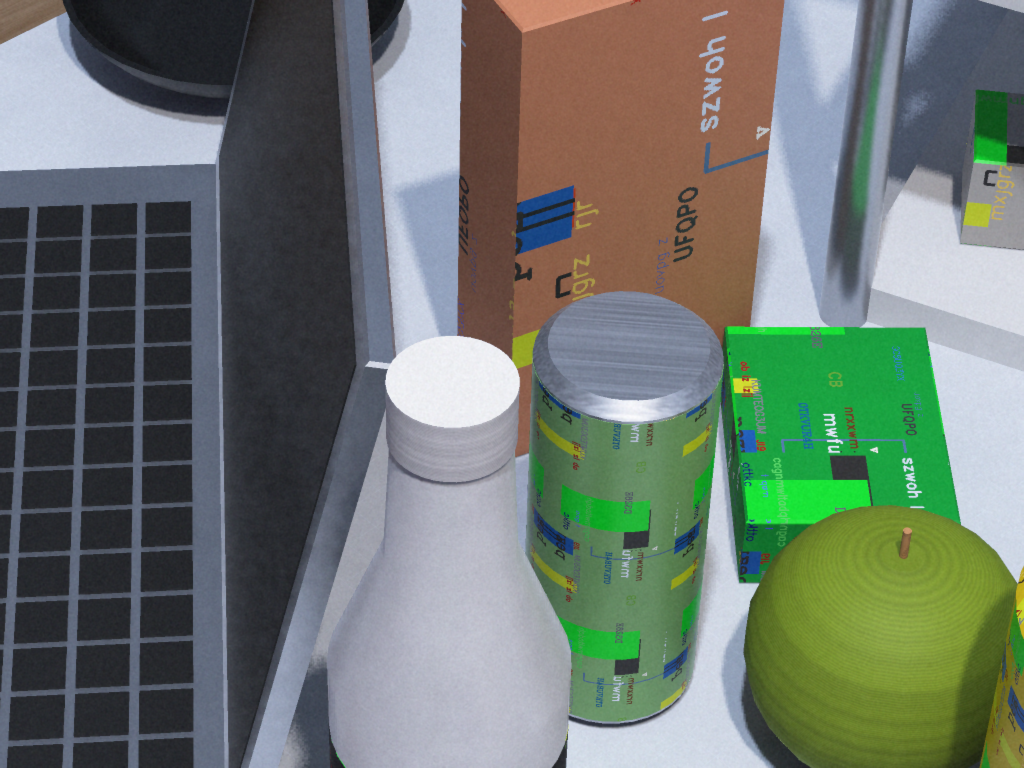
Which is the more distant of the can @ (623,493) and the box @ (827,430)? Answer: the box
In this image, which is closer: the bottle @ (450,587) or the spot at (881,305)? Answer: the bottle @ (450,587)
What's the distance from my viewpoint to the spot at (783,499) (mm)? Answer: 909mm
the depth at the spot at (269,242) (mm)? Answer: 886mm
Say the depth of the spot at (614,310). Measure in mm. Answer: 813mm
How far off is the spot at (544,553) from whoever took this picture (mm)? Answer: 838mm
